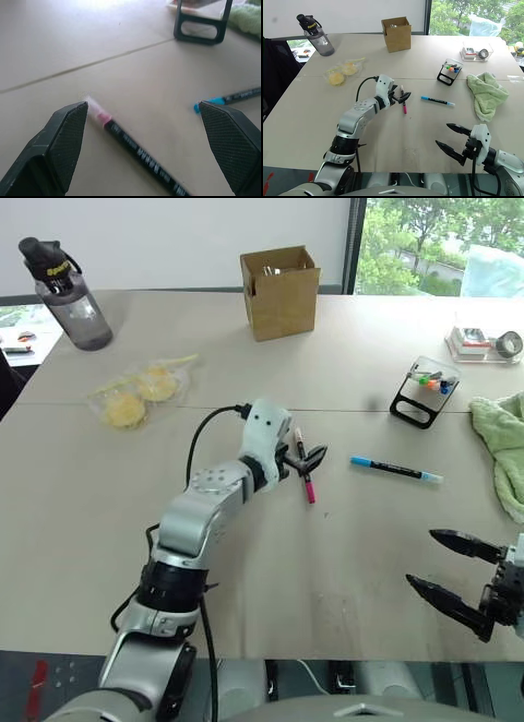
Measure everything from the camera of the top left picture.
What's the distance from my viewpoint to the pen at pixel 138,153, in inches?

4.9 inches

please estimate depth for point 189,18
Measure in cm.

24.2 centimetres

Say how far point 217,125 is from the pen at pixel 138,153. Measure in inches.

2.6 inches

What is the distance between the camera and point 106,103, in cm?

14.9 centimetres

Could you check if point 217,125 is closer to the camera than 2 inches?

no

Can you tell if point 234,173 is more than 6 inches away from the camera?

no

